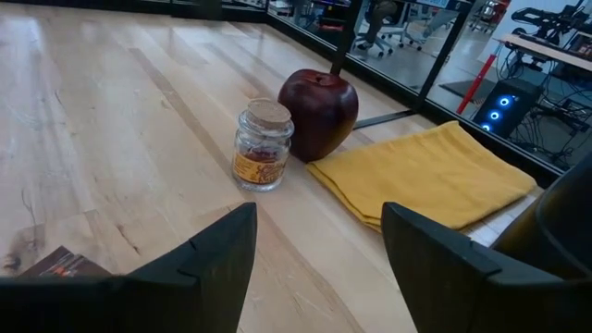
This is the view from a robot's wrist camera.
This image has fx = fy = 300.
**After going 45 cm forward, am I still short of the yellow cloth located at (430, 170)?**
no

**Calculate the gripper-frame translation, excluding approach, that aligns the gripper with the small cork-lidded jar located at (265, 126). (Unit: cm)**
3.1 cm left, then 0.9 cm up

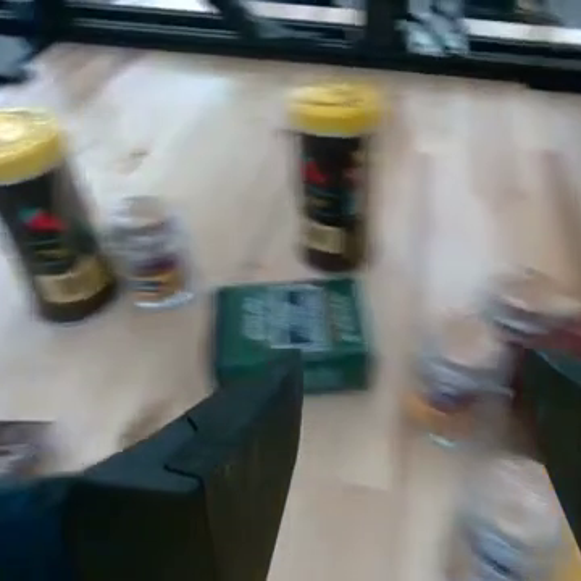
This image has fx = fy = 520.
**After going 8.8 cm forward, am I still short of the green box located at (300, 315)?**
yes

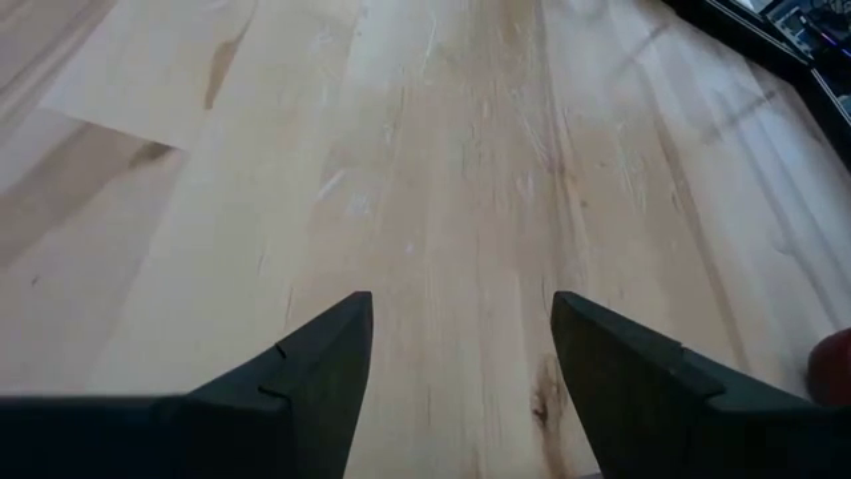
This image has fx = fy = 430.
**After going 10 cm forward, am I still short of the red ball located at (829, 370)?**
no

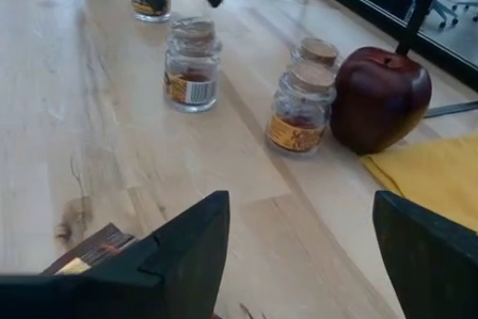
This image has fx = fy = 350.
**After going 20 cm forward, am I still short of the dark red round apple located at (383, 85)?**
no

